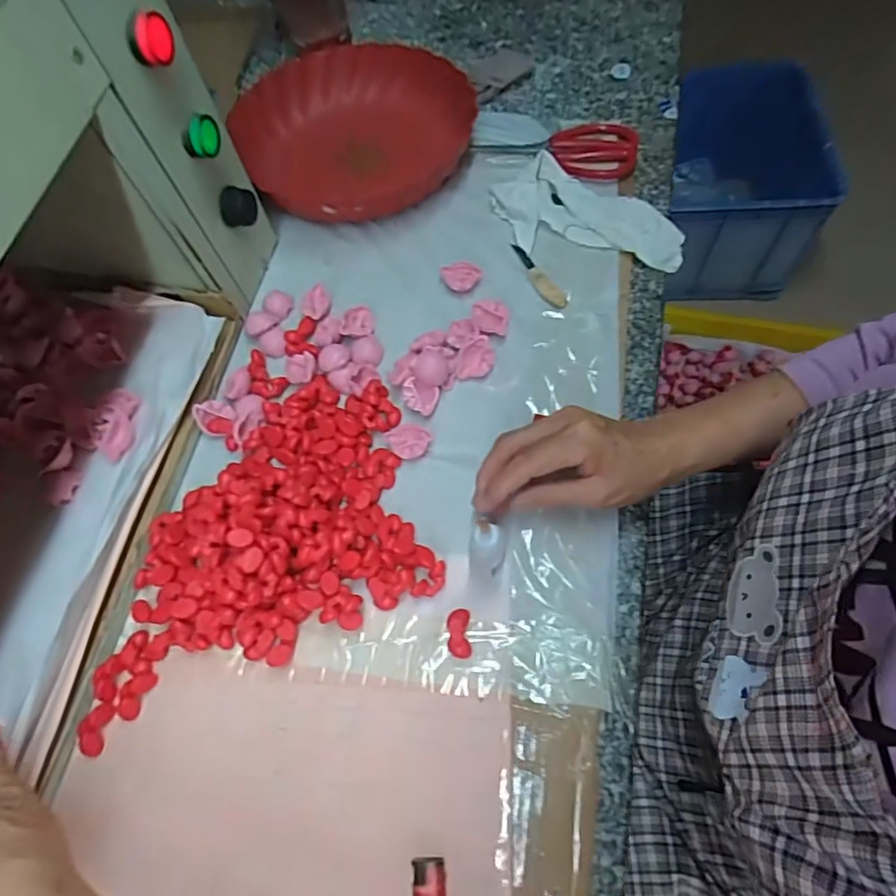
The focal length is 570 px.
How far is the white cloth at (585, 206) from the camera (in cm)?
52.1
